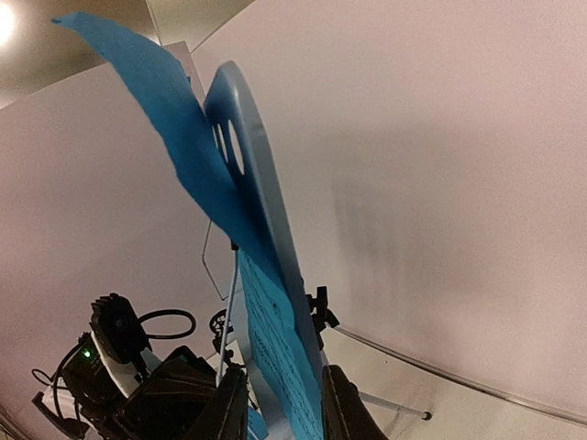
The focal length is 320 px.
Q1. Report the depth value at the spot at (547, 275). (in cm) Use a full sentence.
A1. Measured from the camera, the spot at (547, 275) is 37.3 cm away.

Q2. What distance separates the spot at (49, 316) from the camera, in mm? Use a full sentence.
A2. Looking through the camera, the spot at (49, 316) is about 663 mm away.

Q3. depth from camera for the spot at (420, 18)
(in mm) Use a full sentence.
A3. The distance from the camera to the spot at (420, 18) is 355 mm.

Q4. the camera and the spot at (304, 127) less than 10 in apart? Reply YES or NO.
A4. NO

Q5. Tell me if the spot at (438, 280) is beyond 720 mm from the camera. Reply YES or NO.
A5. NO

